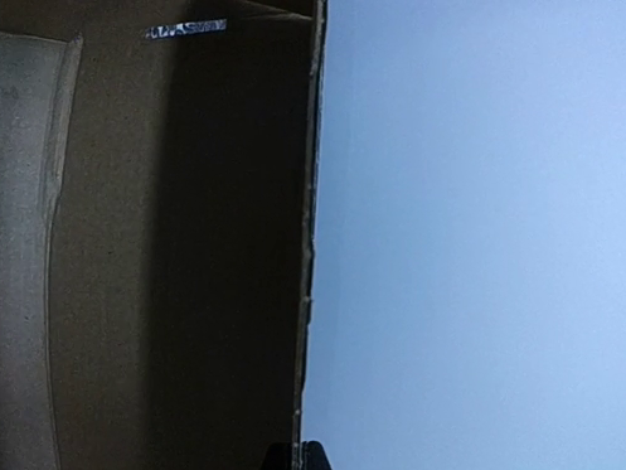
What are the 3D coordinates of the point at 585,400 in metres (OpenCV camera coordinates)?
(0.399, 0.237, 0.512)

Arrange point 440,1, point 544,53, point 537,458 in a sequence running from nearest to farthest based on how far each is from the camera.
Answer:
point 537,458, point 544,53, point 440,1

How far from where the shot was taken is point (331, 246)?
620mm

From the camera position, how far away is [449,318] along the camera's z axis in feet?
1.883

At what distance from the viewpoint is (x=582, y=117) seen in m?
0.547

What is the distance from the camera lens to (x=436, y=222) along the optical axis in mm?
590

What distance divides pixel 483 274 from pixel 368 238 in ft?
0.560

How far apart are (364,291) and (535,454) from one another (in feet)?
1.187

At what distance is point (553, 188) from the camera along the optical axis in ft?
1.813

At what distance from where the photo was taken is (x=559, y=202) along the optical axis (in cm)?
54.9

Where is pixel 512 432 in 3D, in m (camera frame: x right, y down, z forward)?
(0.290, 0.283, 0.534)

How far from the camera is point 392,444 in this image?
574 millimetres

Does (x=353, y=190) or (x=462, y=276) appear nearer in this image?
(x=462, y=276)

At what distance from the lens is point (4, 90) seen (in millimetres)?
134

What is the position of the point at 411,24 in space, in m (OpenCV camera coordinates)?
(0.159, -0.335, 0.622)

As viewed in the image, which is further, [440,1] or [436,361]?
[440,1]

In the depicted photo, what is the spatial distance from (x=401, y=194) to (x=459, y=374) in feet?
0.881

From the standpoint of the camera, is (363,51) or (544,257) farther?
(363,51)

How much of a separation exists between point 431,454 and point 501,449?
10.6 centimetres

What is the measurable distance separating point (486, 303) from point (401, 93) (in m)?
0.328

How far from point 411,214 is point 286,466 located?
54.6cm

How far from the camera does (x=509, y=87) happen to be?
57.8 centimetres

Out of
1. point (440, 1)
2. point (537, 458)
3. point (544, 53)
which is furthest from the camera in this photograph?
point (440, 1)
